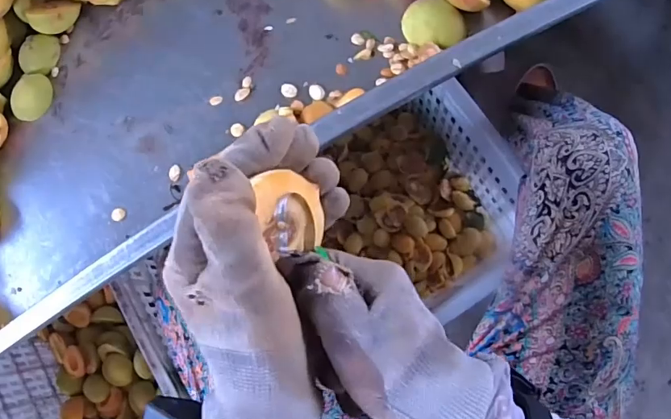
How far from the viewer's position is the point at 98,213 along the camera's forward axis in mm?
477

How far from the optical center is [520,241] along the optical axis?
0.43 m

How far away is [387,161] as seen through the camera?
0.78 meters

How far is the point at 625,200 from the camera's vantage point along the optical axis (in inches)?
14.76

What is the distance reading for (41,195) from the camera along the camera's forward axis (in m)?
0.49

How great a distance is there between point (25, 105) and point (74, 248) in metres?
0.19

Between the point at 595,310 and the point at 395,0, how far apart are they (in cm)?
35.5

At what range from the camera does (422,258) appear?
0.72 m

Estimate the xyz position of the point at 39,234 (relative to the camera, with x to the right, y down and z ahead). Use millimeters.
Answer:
(-326, 20, 479)

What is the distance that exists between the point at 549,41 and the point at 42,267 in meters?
0.91

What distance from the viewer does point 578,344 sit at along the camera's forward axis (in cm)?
38.5

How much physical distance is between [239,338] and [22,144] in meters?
0.47

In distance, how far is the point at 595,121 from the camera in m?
0.40

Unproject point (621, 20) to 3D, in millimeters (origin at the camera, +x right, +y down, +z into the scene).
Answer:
(592, -400, 840)

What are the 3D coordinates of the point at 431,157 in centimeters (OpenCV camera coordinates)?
(14.8, -8.2, 75.1)

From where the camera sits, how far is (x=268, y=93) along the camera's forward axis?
47.7cm
